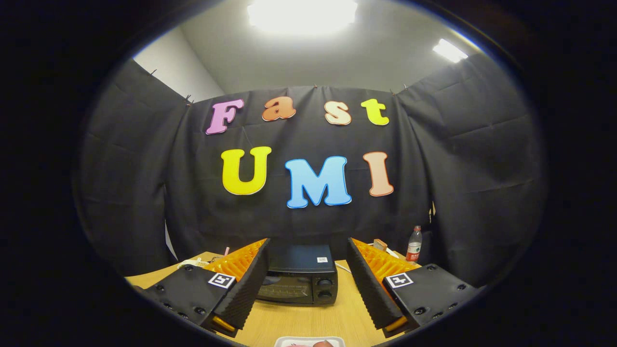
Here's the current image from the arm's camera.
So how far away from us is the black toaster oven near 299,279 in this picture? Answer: The depth is 32.1 centimetres.
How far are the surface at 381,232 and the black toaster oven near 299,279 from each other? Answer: 68.9 centimetres
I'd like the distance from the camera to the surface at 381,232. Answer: 84.2 centimetres from the camera.
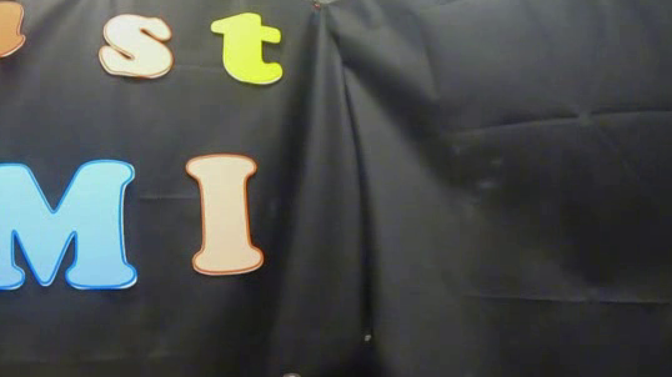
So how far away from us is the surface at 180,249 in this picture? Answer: The depth is 87.4 centimetres.
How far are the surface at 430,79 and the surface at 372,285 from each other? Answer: 62.1 centimetres
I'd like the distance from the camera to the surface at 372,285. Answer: 101.8 centimetres from the camera.
